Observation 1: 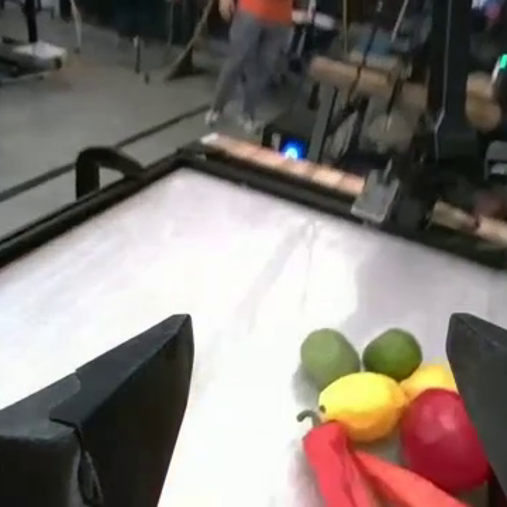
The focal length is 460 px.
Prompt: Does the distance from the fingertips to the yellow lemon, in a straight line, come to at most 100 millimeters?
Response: No

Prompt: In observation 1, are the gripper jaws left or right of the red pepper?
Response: Left

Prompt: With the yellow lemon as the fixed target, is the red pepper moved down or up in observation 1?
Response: Up

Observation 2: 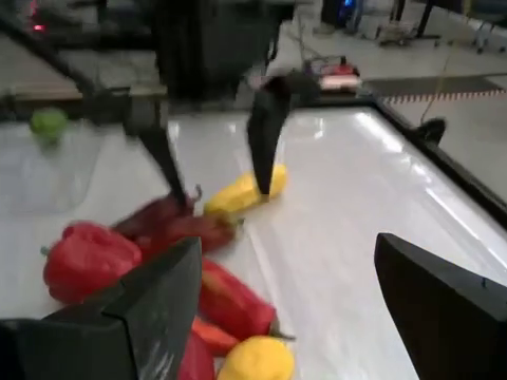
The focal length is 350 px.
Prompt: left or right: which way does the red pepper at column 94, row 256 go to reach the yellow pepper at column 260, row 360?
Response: Right

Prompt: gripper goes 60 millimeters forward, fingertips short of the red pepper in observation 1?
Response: Yes

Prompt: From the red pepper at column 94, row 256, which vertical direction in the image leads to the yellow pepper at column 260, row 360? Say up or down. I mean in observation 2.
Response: Down

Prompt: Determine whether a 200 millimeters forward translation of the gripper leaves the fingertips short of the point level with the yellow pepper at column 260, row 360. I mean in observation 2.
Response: No

